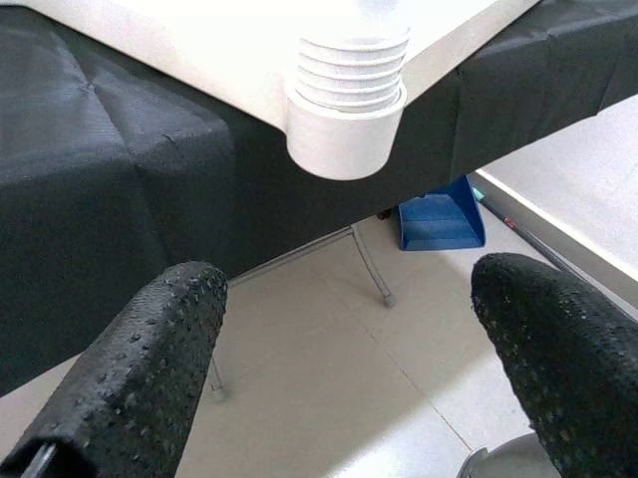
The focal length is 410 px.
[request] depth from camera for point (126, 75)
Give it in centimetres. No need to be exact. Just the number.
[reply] 28
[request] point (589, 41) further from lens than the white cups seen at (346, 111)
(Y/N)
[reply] Y
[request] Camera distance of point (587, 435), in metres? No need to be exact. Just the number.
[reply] 0.06
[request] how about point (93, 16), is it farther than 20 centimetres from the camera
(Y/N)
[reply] Y
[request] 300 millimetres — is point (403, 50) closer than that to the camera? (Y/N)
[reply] Y
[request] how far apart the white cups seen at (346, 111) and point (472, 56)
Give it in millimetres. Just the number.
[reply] 185
